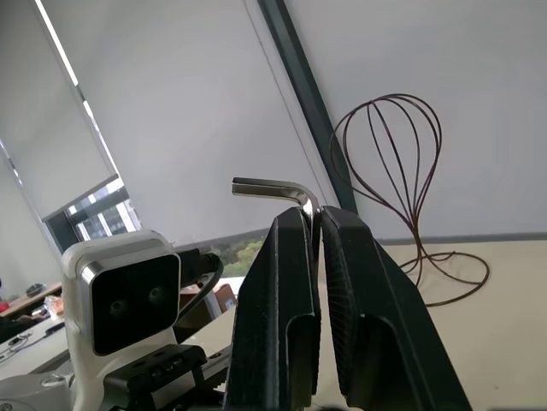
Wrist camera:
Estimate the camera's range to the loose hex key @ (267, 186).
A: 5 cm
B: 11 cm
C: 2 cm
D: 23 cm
B
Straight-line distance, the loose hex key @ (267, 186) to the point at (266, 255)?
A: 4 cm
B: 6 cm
A
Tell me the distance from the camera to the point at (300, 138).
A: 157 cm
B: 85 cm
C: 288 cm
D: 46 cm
B
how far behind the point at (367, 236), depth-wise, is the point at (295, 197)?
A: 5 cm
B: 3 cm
B
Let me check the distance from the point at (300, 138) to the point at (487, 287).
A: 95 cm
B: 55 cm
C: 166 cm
B
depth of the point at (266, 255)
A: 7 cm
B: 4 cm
A
